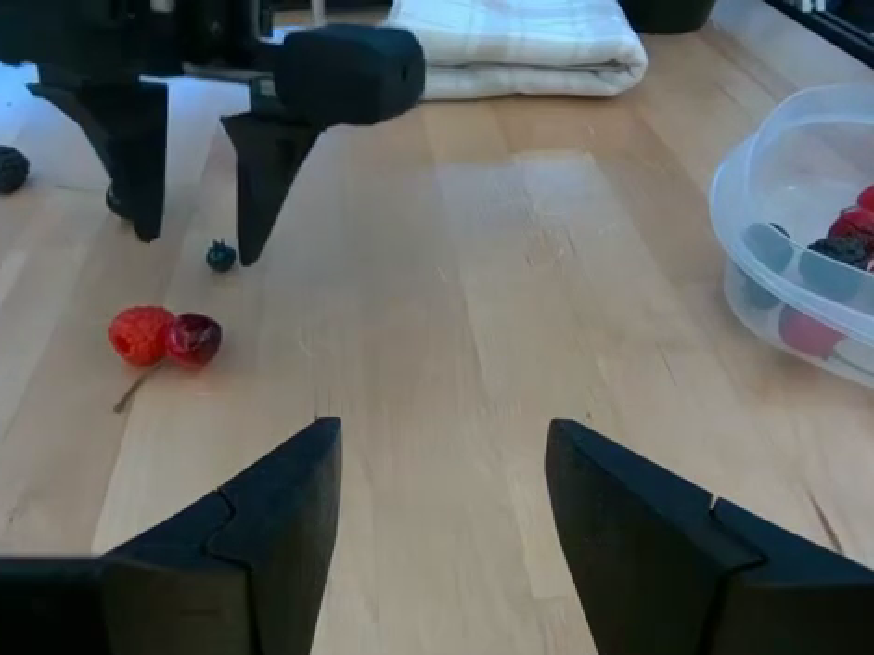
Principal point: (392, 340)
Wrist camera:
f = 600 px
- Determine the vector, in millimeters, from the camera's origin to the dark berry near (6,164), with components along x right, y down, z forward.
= (-226, -103, 347)
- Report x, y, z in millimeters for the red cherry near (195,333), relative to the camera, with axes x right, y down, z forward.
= (-79, -3, 241)
